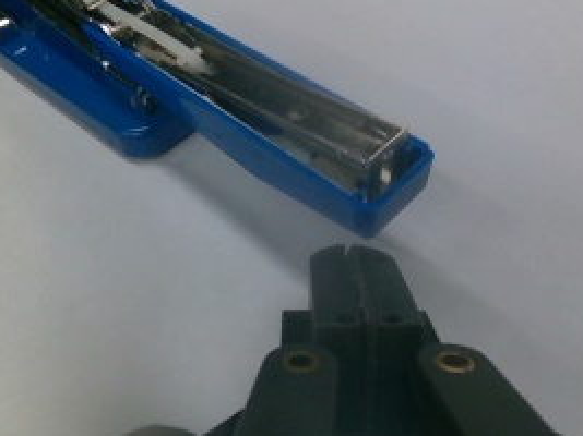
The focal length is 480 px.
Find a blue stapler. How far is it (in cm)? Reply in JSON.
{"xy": [149, 75], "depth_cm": 13.2}
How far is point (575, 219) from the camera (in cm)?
13.7
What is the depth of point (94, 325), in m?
0.126
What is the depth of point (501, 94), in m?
0.166
